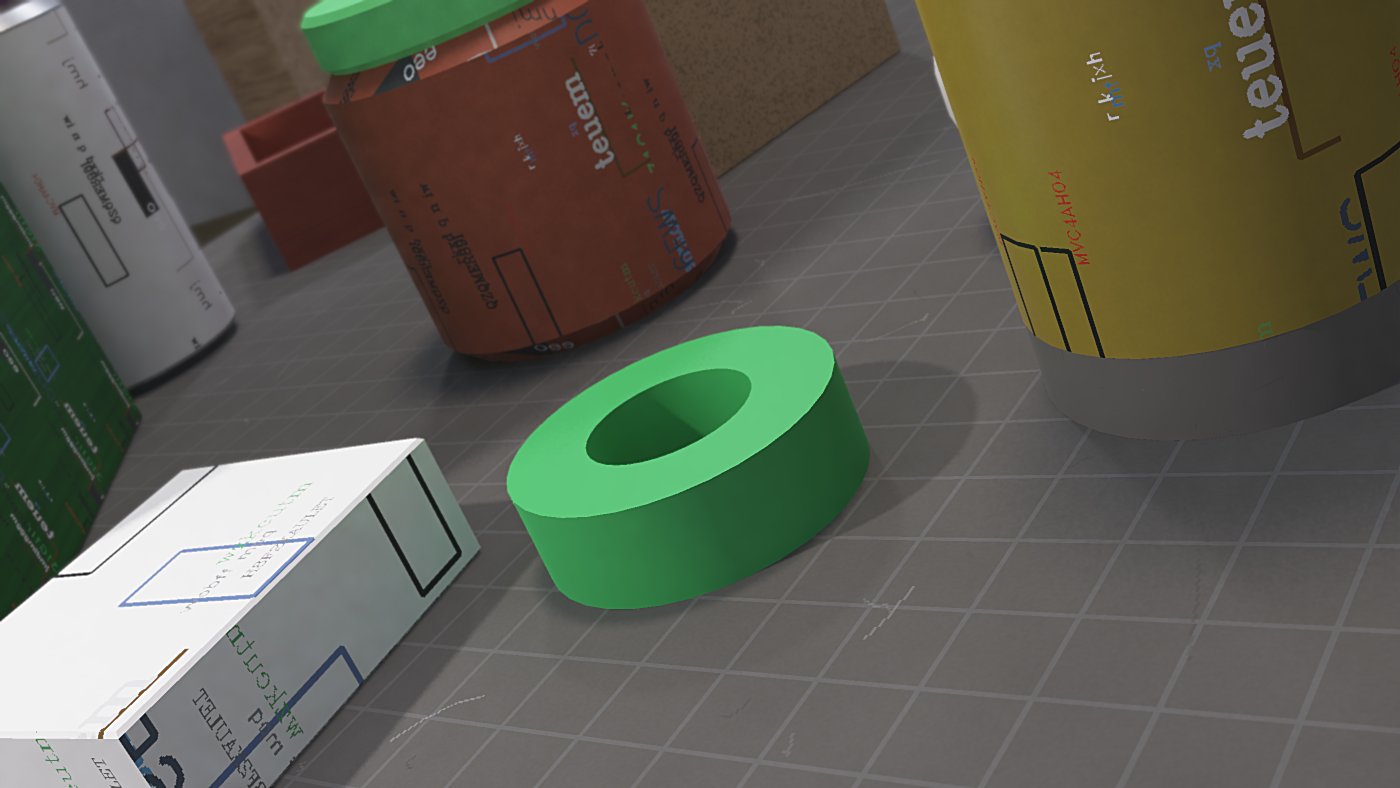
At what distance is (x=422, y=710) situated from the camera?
0.848ft

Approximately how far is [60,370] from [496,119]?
161 millimetres

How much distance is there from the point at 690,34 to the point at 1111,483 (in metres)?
0.26

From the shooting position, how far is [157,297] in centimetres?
50.0

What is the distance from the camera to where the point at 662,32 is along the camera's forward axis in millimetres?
451

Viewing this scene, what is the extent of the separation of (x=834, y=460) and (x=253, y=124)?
48.2 centimetres

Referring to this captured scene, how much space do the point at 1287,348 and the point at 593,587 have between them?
117mm

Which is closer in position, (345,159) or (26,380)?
(26,380)

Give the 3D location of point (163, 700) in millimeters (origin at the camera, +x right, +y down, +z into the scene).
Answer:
(-83, 47, 239)

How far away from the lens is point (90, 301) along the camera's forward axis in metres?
0.49

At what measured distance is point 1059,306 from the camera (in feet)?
0.80

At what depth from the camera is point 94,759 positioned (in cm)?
23.9

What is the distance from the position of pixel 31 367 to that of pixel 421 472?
0.577 feet

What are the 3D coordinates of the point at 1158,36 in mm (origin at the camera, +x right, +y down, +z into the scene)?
(62, -48, 211)

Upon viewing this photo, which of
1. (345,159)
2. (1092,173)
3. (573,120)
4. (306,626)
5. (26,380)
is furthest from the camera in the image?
(345,159)

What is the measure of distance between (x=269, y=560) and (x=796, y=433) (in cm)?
9.4

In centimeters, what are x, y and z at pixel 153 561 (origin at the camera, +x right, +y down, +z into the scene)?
(-10.2, 3.1, 28.9)

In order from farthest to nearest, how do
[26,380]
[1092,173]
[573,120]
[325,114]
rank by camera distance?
1. [325,114]
2. [26,380]
3. [573,120]
4. [1092,173]

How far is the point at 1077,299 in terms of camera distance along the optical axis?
0.24 metres

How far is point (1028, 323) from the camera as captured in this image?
25.9cm

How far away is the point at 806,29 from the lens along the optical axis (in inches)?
19.24

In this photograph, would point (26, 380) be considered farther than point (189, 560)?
Yes
